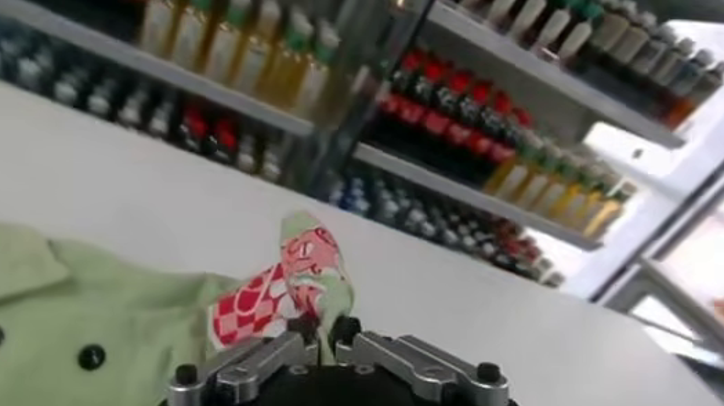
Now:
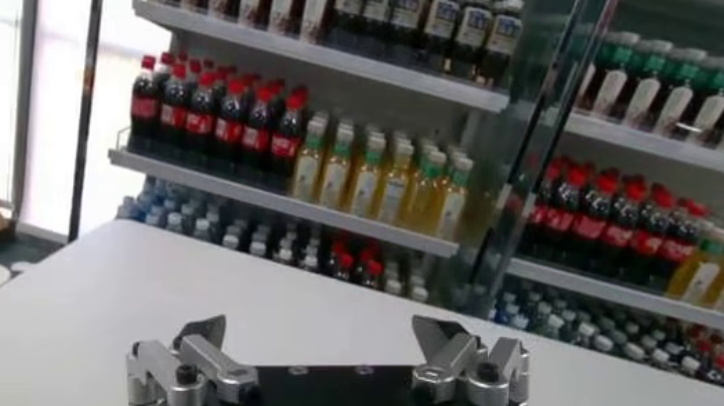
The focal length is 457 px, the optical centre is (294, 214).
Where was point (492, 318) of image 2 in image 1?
[338, 200]
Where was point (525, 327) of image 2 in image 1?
[367, 211]
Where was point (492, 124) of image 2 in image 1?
[369, 3]
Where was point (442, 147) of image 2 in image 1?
[313, 18]
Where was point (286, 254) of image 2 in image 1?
[133, 116]
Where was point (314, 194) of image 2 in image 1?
[166, 48]
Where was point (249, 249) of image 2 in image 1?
[87, 104]
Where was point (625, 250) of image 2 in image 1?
[460, 147]
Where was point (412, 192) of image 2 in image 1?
[274, 63]
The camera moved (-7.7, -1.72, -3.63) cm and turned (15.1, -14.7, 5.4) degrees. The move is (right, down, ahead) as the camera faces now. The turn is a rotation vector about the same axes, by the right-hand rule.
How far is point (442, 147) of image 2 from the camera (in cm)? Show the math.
Same point in image 1: (313, 18)
Lens distortion: small
Corrected for the turn = (313, 18) rotated by (-15.1, 14.7, -5.4) degrees = (416, 138)
Parallax in x = 416 - 442 = -26 px
Pixels from centre = 416 - 294 = 122 px
Depth = (focal length * move right - pixels from centre * move ahead) / parallax = (457 * (-7.7) - 122 * (-3.63)) / (-26) = (-3518.9 - (-442.86)) / (-26) = -3076.04 / (-26) = 118.3 cm
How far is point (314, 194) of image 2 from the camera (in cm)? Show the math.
Same point in image 1: (166, 48)
Lens distortion: small
Corrected for the turn = (166, 48) rotated by (-15.1, 14.7, -5.4) degrees = (282, 185)
Parallax in x = 282 - 314 = -32 px
Pixels from centre = 282 - 294 = -12 px
Depth = (focal length * move right - pixels from centre * move ahead) / parallax = (457 * (-7.7) - (-12) * (-3.63)) / (-32) = (-3518.9 - 43.56) / (-32) = -3562.46 / (-32) = 111.3 cm
